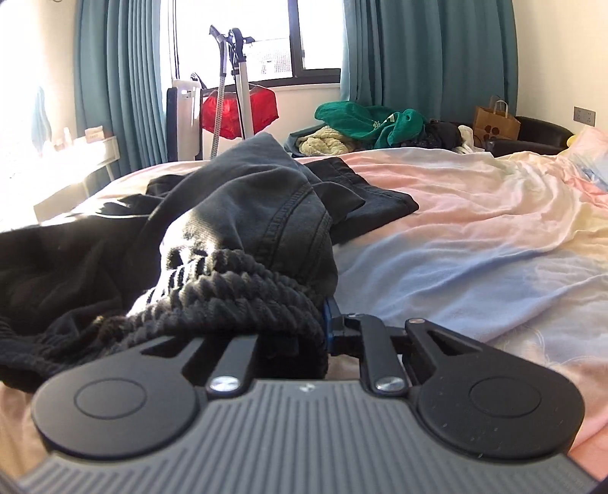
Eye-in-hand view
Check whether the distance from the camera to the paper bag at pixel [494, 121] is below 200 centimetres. yes
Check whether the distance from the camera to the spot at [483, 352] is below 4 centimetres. no
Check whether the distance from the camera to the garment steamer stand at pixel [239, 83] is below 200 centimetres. yes
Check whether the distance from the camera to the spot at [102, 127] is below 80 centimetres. no
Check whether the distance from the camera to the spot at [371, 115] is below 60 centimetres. no
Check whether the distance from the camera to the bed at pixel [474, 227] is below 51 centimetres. yes
